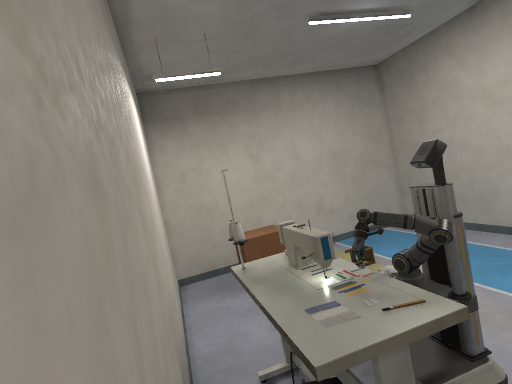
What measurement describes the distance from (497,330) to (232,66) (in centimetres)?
364.2

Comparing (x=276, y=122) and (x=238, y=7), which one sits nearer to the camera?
(x=238, y=7)

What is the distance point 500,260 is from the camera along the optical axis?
3.073m

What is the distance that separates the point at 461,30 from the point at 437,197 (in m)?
3.508

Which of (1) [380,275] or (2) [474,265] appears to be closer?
(1) [380,275]

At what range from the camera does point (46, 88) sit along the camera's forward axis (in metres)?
0.404

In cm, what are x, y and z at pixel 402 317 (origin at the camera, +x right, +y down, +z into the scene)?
(47.7, 40.9, 101.8)

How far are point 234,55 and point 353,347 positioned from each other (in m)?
3.406

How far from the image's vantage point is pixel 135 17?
2.443 m

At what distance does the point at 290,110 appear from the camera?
15.722ft

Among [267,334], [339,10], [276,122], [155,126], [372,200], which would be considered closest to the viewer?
[267,334]

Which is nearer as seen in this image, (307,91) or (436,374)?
(436,374)

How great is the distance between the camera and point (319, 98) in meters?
4.926

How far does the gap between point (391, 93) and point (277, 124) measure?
77.46 inches

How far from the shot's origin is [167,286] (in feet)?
6.214

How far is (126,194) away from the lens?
3.133ft

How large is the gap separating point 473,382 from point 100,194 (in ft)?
5.608

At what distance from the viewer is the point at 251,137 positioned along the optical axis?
4.623 meters

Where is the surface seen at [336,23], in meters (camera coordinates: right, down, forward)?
(0.851, -1.781, 3.306)

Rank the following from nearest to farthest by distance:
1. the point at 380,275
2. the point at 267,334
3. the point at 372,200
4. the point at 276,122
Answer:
the point at 380,275, the point at 267,334, the point at 276,122, the point at 372,200

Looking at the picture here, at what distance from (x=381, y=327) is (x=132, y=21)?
8.890ft

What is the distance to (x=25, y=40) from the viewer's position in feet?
1.200

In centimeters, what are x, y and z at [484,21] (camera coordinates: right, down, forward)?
(255.2, -190.5, 349.4)
